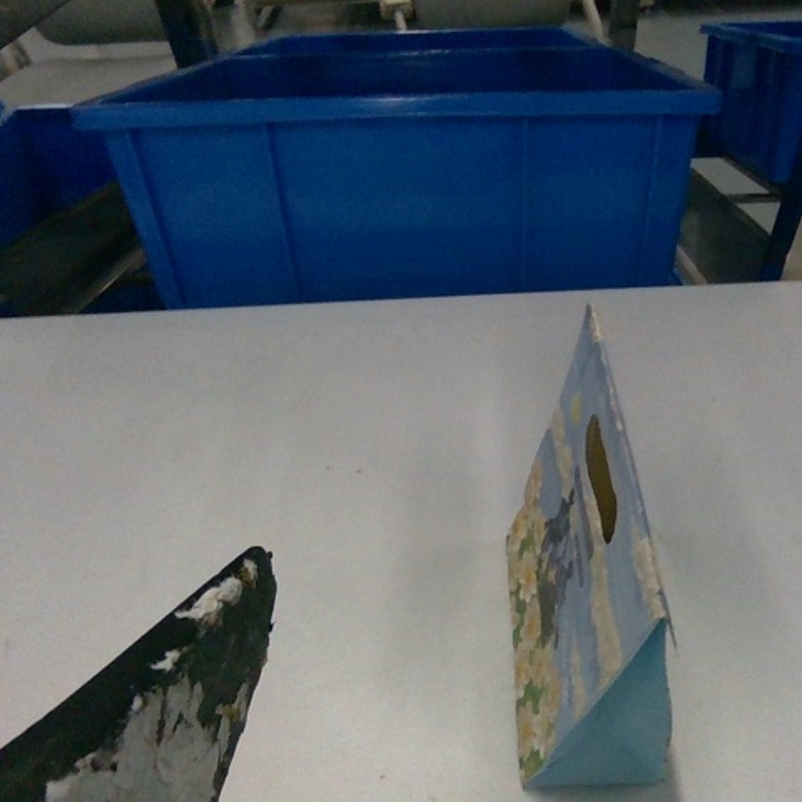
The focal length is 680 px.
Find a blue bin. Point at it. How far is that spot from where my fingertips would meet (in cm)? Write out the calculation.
Where the fingertips would meet: at (561, 565), depth ~ 10.0 cm
Blue bin: at (398, 157), depth ~ 49.9 cm
Forward = object depth - fingertip depth = 49.9 - 10.0 = 39.9 cm
Right of the fingertips ~ -8.7 cm
Down from the fingertips ~ -21.3 cm
Total distance = sqrt(forward**2 + right**2 + down**2) = sqrt(39.9**2 + (-8.7)**2 + (-21.3)**2) = 46.1 cm
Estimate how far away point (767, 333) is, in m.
0.47
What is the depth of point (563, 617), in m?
0.24
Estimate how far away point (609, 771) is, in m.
0.24
